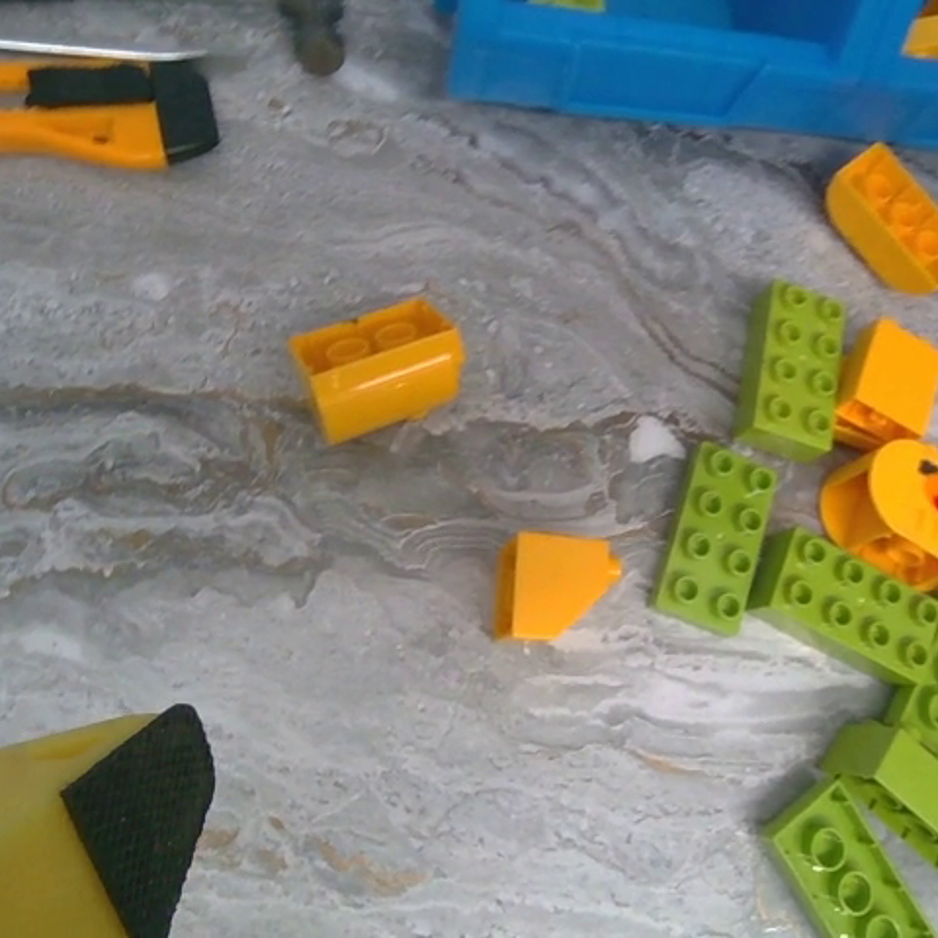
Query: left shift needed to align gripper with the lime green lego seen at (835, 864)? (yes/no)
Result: no
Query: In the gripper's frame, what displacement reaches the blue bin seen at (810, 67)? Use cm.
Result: 8.7 cm right / 8.5 cm up / 25.2 cm forward
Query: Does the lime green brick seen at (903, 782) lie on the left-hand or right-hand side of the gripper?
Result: right
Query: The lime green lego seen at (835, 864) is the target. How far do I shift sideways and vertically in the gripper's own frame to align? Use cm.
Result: 8.6 cm right / 15.1 cm down
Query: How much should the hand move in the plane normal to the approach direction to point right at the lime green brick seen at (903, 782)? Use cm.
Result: 10.5 cm right / 12.2 cm down
